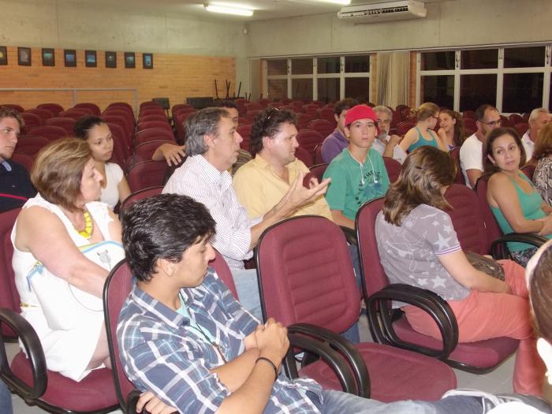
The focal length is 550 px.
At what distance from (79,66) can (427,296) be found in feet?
44.3

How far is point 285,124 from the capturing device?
318cm

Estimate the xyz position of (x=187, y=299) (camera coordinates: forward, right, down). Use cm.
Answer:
(177, -28, 30)

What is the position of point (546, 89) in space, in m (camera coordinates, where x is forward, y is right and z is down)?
(11.95, 5.83, -2.54)

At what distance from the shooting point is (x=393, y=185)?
2502 millimetres

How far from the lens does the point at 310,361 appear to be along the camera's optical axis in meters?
2.35

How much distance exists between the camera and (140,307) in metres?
1.54

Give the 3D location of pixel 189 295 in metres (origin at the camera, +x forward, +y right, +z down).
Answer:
(1.79, -0.28, 0.29)

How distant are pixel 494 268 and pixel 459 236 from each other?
481mm

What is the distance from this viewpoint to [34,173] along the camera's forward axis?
6.95 ft

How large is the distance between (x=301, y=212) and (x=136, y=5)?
1262 cm

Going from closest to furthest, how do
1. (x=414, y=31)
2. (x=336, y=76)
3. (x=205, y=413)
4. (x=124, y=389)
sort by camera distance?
(x=205, y=413) → (x=124, y=389) → (x=414, y=31) → (x=336, y=76)

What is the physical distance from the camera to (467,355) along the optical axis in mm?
2283

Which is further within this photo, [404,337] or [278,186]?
[278,186]

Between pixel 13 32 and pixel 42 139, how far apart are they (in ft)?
29.3

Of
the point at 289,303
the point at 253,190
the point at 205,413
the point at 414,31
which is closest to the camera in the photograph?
the point at 205,413

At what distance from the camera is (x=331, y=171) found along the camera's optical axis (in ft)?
11.7

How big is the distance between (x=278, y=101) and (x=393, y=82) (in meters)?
3.22

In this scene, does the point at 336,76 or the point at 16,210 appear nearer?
the point at 16,210

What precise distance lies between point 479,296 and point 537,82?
11287 mm

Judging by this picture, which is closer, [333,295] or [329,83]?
[333,295]

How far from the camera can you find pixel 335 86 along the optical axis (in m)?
16.1

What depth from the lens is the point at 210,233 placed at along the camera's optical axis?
165cm
